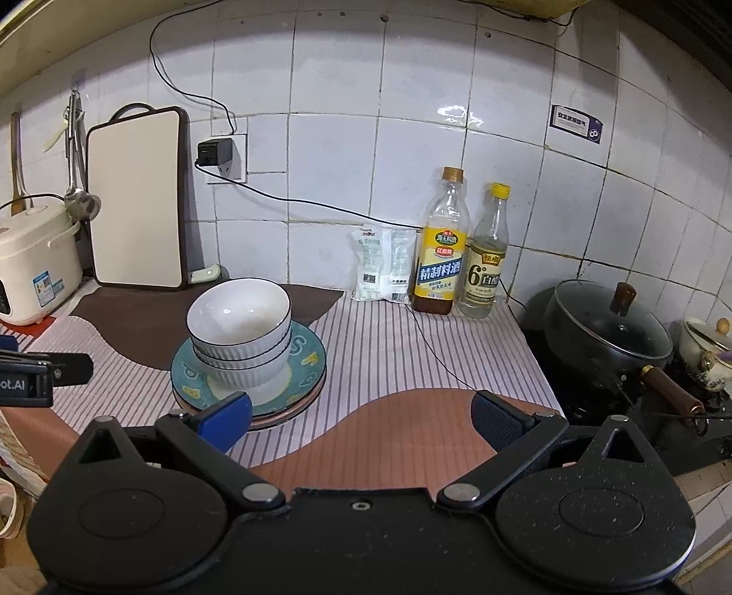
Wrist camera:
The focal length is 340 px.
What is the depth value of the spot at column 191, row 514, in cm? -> Around 4.6 centimetres.
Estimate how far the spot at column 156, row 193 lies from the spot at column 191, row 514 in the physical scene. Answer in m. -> Around 0.679 metres.
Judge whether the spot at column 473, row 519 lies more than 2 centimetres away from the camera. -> Yes.
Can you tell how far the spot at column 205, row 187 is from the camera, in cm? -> Around 58.4 centimetres.
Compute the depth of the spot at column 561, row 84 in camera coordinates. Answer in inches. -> Around 16.9 inches.
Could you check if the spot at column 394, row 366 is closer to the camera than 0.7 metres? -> Yes.
